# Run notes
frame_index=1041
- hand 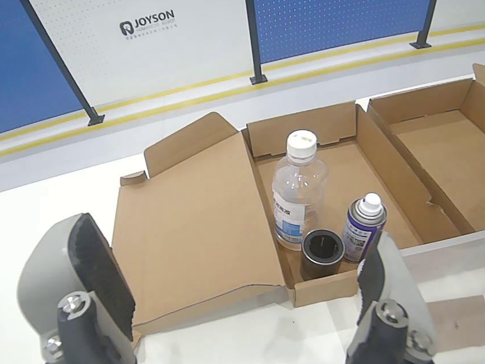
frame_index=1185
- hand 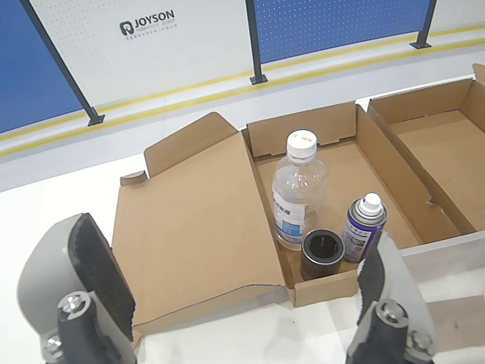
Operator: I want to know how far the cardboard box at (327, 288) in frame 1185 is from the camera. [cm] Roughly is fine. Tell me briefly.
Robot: 33 centimetres from the camera.
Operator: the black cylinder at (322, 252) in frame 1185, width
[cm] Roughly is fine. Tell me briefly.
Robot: Around 5 centimetres, I'd say.
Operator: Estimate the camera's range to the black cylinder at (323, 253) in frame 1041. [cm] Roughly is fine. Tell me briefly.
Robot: 34 centimetres or so.
